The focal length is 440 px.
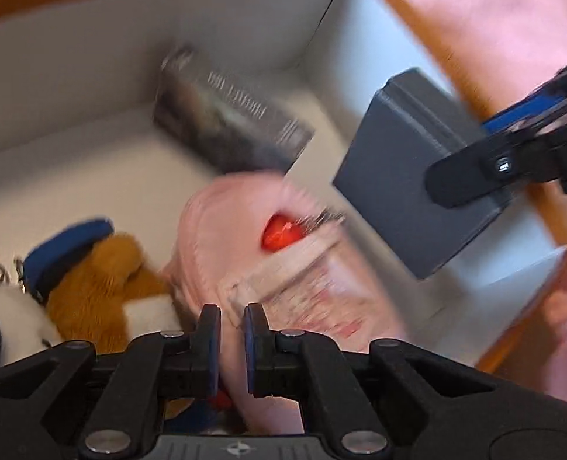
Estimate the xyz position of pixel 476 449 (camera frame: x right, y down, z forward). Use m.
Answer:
(0.031, 0.034, 0.057)

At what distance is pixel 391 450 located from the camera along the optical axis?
0.200ft

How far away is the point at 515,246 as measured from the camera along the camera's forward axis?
0.213m

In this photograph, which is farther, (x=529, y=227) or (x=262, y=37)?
(x=262, y=37)

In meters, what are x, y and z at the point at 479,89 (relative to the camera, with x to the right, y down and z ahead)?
(0.103, -0.071, 0.201)

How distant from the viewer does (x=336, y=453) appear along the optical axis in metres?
0.061

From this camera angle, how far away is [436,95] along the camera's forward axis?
0.166 meters

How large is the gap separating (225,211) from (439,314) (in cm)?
14.8

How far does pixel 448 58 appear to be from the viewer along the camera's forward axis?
0.671 feet

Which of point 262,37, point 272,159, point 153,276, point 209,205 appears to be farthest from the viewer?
point 262,37

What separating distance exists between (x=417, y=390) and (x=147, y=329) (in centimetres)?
9.3

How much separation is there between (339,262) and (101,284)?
0.102 metres

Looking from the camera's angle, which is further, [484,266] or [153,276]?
[484,266]

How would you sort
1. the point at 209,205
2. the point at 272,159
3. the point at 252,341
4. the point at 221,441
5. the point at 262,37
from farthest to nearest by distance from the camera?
1. the point at 262,37
2. the point at 272,159
3. the point at 209,205
4. the point at 252,341
5. the point at 221,441

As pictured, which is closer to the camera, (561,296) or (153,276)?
(153,276)

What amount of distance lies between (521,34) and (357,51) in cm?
15.2

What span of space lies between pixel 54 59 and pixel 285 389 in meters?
0.173

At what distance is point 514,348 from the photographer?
22.1cm

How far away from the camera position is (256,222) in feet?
0.627

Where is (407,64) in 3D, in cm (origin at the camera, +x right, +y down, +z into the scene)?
(7.2, -9.2, 22.7)

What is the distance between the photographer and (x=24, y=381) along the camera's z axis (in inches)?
2.88

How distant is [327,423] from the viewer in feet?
0.219

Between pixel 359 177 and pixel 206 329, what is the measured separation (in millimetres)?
114
